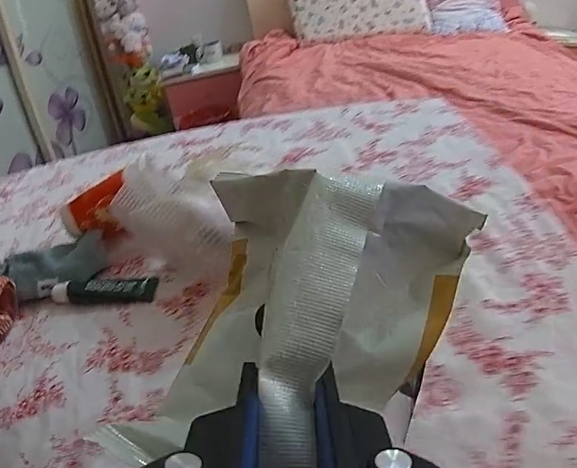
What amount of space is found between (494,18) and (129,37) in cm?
185.6

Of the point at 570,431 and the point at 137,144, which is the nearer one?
the point at 570,431

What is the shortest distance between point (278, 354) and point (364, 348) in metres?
0.024

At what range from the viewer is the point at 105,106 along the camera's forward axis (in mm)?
2387

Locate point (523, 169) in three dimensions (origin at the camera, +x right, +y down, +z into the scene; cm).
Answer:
(48.2, -14.1, 85.0)

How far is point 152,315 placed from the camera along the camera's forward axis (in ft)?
0.921

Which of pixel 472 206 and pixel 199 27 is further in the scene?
pixel 199 27

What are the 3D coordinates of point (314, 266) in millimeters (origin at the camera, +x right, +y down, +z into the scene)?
(6, 8, 113)

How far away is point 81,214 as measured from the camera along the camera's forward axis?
1.060ft

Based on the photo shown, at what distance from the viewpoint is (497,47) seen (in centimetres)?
173.4

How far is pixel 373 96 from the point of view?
4.329ft

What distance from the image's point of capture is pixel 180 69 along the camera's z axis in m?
2.125

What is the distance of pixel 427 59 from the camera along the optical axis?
1.662m

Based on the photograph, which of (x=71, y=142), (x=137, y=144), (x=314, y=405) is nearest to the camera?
(x=314, y=405)

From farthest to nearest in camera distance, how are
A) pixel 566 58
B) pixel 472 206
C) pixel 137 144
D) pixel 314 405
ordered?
pixel 566 58
pixel 137 144
pixel 472 206
pixel 314 405

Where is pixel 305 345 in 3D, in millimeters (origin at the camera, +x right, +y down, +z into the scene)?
(4, 26, 106)

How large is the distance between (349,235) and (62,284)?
256mm

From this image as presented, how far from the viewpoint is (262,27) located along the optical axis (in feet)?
7.171

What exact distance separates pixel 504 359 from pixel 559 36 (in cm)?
260.9

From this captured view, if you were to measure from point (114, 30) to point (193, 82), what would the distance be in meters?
0.553

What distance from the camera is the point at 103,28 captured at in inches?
81.77

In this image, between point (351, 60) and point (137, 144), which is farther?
point (351, 60)

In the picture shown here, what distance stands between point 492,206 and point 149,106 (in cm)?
228.8
